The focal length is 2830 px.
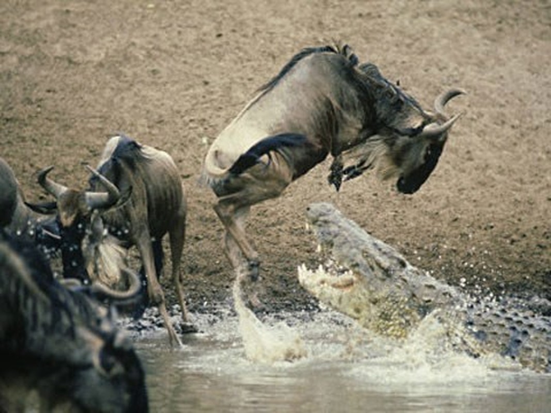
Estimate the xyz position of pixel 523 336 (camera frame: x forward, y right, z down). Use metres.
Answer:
(17.33, 1.52, 0.80)

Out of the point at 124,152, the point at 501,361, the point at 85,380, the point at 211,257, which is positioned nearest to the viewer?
the point at 85,380

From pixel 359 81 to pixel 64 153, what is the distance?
757cm

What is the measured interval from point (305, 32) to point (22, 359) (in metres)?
25.4

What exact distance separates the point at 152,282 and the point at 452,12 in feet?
54.6

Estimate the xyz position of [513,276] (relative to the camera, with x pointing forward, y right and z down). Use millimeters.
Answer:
(23812, 2004, 593)

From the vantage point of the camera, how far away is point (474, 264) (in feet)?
80.6

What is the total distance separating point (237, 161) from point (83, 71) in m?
13.4

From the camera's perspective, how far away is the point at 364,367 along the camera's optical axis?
1687cm

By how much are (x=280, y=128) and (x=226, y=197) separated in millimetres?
868

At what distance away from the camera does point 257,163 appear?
20.0m

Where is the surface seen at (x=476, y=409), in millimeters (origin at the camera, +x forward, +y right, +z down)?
(14055, 998, 1009)

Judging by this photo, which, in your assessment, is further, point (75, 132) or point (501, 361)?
point (75, 132)

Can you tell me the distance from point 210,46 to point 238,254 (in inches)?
529

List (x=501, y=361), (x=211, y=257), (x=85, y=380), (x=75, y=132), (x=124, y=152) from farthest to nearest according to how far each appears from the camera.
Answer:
(x=75, y=132), (x=211, y=257), (x=124, y=152), (x=501, y=361), (x=85, y=380)

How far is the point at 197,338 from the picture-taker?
20.5 meters

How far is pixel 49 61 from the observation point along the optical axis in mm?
33062

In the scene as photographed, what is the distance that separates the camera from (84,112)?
3056cm

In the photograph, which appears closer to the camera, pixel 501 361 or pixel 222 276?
pixel 501 361

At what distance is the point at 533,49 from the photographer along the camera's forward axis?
3475 cm

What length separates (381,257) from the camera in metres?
18.0

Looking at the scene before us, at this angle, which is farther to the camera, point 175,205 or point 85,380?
point 175,205

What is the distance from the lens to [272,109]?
20781 millimetres
